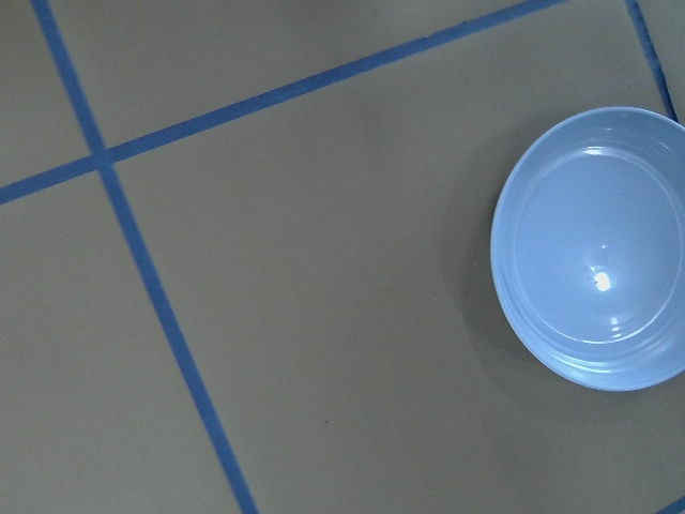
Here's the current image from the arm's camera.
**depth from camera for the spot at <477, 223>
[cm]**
36.1

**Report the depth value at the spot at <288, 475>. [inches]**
13.3

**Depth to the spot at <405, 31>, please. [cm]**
35.2

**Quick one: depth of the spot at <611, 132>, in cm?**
35.5

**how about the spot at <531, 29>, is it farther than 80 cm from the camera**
Nope.

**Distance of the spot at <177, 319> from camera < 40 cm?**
Yep.

